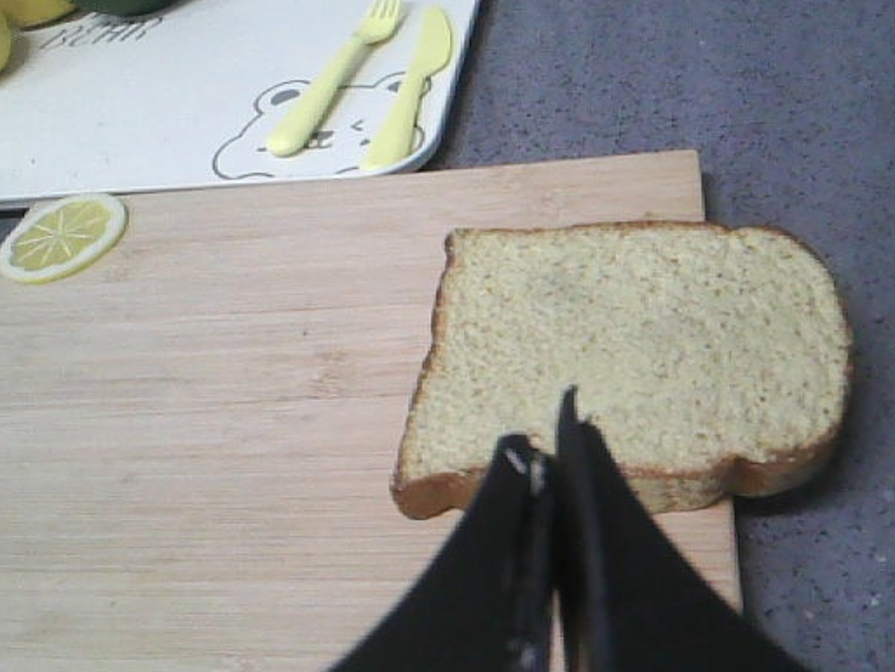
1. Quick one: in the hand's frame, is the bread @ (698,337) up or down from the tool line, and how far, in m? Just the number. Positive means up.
-0.054
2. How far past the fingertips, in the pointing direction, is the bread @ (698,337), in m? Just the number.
0.162
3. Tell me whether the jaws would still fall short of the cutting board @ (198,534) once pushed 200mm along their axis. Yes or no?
No.
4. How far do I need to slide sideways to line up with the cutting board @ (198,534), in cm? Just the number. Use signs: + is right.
-11.4
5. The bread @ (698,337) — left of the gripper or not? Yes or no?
No.
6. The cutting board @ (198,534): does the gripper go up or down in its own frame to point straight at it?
down
